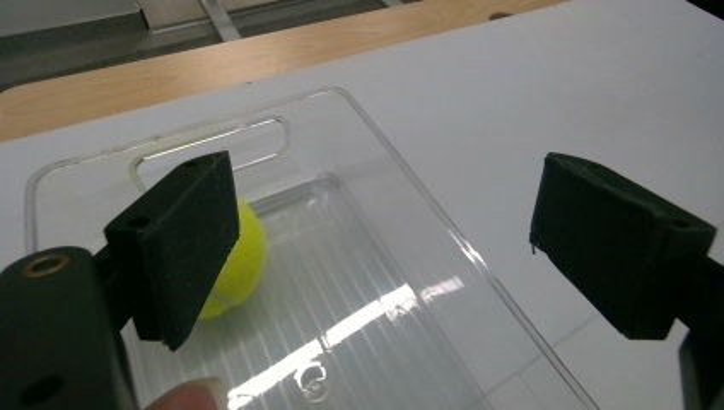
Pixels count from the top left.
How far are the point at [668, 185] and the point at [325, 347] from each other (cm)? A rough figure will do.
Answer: Approx. 30 cm.
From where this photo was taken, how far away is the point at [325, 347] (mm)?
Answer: Approx. 193 mm.
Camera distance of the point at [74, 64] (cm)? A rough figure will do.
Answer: Approx. 131 cm.
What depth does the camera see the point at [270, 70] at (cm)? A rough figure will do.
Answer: Approx. 38 cm.
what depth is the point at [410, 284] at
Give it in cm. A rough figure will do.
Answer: Approx. 22 cm.
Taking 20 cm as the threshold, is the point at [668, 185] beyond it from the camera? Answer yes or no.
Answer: Yes.
